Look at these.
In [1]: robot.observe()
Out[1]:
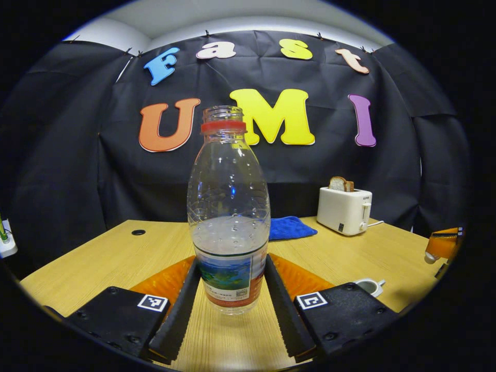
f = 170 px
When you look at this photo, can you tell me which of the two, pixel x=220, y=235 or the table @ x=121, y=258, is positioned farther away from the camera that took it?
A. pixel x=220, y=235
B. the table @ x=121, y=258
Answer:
B. the table @ x=121, y=258
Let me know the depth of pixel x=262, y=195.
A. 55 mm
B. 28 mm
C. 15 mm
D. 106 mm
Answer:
D. 106 mm
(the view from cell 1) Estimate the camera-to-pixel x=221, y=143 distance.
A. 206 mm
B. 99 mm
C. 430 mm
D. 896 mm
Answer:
B. 99 mm
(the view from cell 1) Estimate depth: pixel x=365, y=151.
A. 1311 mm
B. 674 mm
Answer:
B. 674 mm
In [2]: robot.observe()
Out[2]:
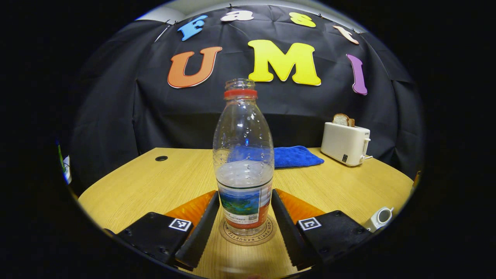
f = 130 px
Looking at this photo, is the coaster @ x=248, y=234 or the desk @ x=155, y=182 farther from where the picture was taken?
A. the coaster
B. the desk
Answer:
B. the desk
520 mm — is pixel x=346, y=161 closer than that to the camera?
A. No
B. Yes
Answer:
B. Yes
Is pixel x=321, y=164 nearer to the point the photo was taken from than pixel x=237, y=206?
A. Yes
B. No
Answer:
B. No
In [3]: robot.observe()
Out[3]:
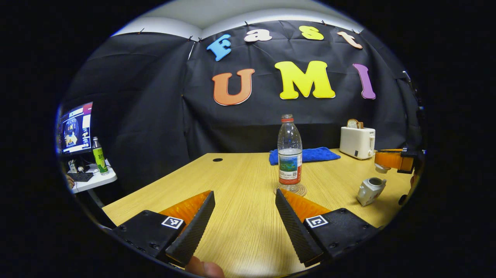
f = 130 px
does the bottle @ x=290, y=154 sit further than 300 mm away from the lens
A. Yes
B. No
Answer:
B. No
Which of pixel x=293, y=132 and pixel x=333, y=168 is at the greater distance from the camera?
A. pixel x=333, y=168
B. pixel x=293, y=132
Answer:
A. pixel x=333, y=168
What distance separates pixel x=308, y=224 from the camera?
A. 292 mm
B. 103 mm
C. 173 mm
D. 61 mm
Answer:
D. 61 mm
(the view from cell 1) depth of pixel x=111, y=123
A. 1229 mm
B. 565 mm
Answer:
B. 565 mm
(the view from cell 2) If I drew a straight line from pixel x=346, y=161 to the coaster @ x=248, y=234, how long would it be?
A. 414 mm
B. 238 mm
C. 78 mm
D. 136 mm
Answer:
A. 414 mm
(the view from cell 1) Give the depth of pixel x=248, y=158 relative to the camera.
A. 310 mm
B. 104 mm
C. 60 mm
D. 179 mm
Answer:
B. 104 mm
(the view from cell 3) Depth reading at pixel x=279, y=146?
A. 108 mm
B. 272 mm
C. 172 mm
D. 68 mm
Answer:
B. 272 mm
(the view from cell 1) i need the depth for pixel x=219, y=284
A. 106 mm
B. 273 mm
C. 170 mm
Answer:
A. 106 mm
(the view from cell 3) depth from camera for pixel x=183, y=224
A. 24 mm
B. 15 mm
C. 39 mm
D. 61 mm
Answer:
D. 61 mm
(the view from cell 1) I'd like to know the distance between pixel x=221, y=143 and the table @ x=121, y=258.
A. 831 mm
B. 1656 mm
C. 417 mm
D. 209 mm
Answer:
C. 417 mm
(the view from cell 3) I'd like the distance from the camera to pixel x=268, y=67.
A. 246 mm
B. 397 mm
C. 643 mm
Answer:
C. 643 mm
